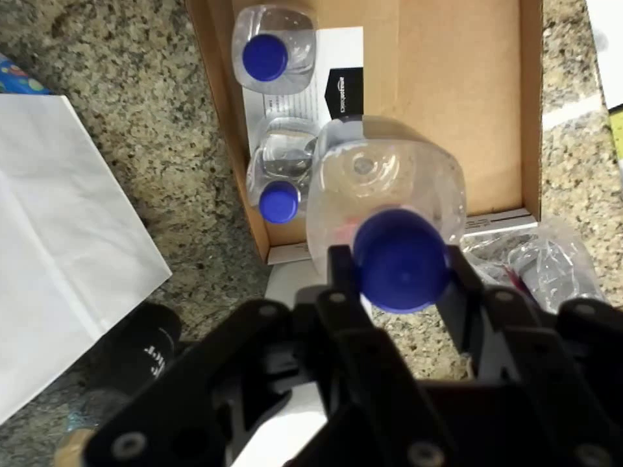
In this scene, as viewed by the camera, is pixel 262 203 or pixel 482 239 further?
pixel 482 239

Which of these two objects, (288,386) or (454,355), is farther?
(454,355)

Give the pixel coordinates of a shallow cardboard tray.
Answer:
[457,111]

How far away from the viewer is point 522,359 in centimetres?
9.5

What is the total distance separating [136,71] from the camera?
0.52 m

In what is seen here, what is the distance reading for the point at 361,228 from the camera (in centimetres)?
16.8

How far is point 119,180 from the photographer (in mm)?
580

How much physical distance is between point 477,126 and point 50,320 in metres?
0.46

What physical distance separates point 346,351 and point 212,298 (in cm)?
57.1

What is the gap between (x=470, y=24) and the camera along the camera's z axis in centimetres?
48.4

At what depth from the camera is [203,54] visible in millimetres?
482

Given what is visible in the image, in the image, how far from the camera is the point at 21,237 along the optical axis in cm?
38.0

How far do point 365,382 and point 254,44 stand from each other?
0.27 meters

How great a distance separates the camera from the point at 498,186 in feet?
1.82

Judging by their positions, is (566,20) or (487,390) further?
(566,20)

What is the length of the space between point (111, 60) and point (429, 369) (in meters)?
0.57

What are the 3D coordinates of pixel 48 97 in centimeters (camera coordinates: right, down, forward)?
(-26.9, -13.9, 48.7)

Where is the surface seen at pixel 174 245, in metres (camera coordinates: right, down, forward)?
(-0.178, 0.016, 0.615)
